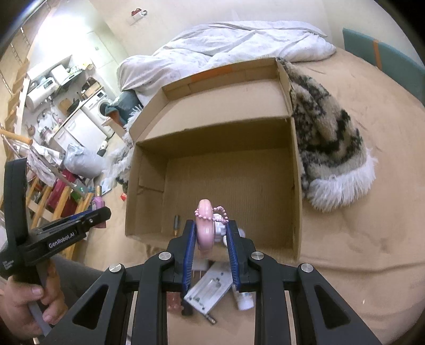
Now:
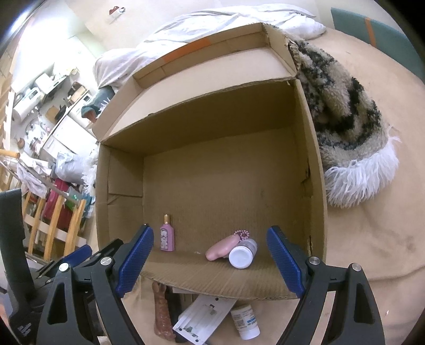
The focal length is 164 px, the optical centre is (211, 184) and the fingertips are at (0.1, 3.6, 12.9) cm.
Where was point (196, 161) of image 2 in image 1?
[212, 167]
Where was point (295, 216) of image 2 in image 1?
[285, 214]
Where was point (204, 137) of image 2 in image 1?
[220, 149]
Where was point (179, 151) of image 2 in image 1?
[198, 157]
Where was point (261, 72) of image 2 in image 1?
[268, 108]
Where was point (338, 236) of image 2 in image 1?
[318, 233]
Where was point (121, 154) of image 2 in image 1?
[150, 155]
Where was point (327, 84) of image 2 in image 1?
[319, 115]
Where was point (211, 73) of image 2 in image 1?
[230, 101]
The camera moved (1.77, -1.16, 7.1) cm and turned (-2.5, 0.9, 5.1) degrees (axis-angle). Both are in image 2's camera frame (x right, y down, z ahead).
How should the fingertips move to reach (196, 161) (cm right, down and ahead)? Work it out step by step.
Match in image 1: (212, 167)
Lens distortion: small
With the camera's turn undone = (212, 167) rotated by (2.5, -0.9, -5.1) degrees = (208, 160)
Parallax in x = 208 − 196 = 12 px
Pixels from centre = 208 − 211 = -3 px
Depth = (focal length × move right − pixels from centre × move ahead) / parallax = (164 × 1.77 − (-3) × 7.1) / 12 = (290.28 − (-21.3)) / 12 = 311.58 / 12 = 26.0 cm
Right of the camera = (x − centre x) × depth / focal length = (196 − 211) × 26.0 / 164 = -2.4 cm
Down from the camera = (y − centre y) × depth / focal length = (161 − 184) × 26.0 / 164 = -3.6 cm
Offset = (right, down, depth) − fingertips = (-2.4, -3.6, 26.0) − (0.1, 3.6, 12.9) = (-2.5, -7.2, 13.1) cm
Would the fingertips close on that exact spot? no
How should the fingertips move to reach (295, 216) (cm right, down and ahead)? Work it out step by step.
Match in image 1: (285, 214)
Lens distortion: large, but it mostly cancels out here
With the camera's turn undone = (285, 214) rotated by (2.5, -0.9, -5.1) degrees = (284, 200)
Parallax in y = 200 − 216 = -16 px
Pixels from centre = 200 − 184 = 16 px
Depth = (focal length × move down − pixels from centre × move ahead) / parallax = (164 × (-1.16) − 16 × 7.1) / (-16) = (-190.24 − 113.6) / (-16) = -303.84 / (-16) = 19.0 cm
Right of the camera ≈ 11.0 cm
Down from the camera ≈ 4.2 cm
Offset = (right, down, depth) − fingertips = (11.0, 4.2, 19.0) − (0.1, 3.6, 12.9) = (10.9, 0.6, 6.1) cm
Would the fingertips close on that exact spot? no
